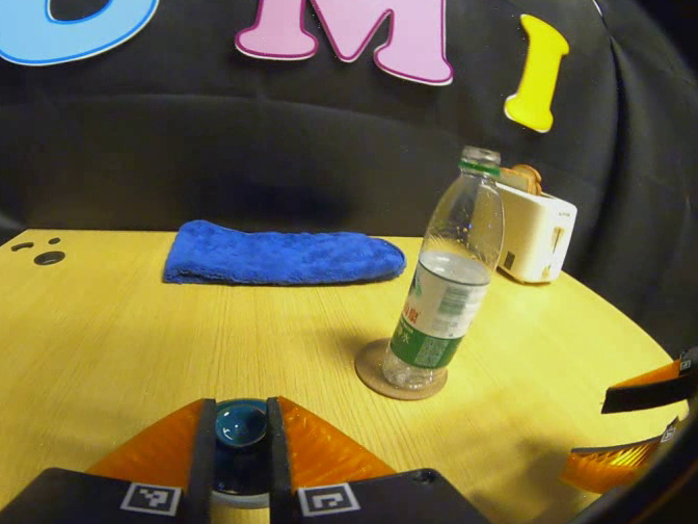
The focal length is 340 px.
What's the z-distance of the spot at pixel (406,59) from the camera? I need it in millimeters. About 440 mm from the camera.
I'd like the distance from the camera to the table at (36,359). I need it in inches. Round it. The depth is 8 in.
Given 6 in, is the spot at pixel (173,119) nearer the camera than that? No.
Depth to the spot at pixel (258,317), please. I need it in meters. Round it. Estimated at 0.37 m.
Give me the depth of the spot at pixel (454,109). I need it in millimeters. Somewhere near 519 mm.
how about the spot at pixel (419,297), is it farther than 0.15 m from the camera Yes.
